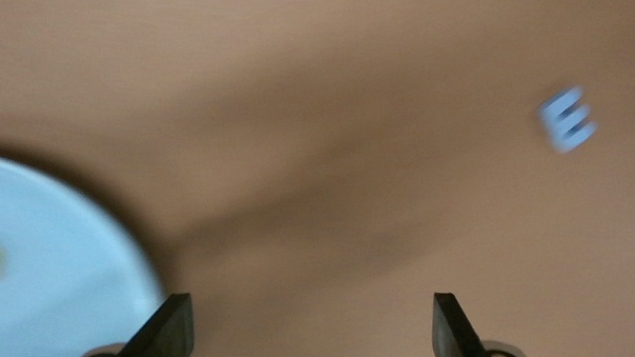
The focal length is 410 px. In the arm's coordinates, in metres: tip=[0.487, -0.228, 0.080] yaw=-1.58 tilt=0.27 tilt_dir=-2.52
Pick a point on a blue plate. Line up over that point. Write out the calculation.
Blue plate: at (63, 250)
Spot straight below the gripper: (298, 207)
Offset right in the picture ≈ -0.130 m
Offset up in the picture ≈ -0.008 m
Picture right, in the arm's axes = (cos(yaw), sin(yaw)) = (cos(-1.58), sin(-1.58)) = (-0.009, -1.000)
Picture up, in the arm's axes = (-sin(yaw), cos(yaw)) = (1.000, -0.009)
Move = offset right × picture right + offset up × picture up = -0.130 × (-0.009, -1.000) + (-0.008) × (1.000, -0.009) = (-0.007, 0.130) m
Goal = tip + move = (0.487, -0.228) + (-0.007, 0.130) = (0.480, -0.098) m
Distance to move = √((-0.007)² + 0.130²) = 0.130 m
Lined up before moving (within 0.02 m)? 0.130 ≥ 0.02, so no
